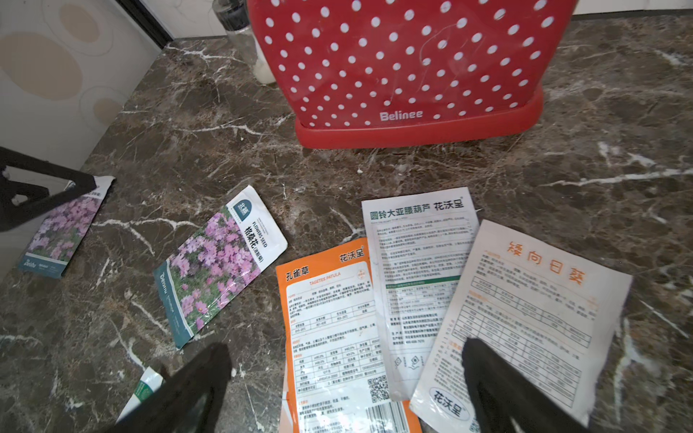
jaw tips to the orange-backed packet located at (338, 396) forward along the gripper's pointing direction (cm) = 6
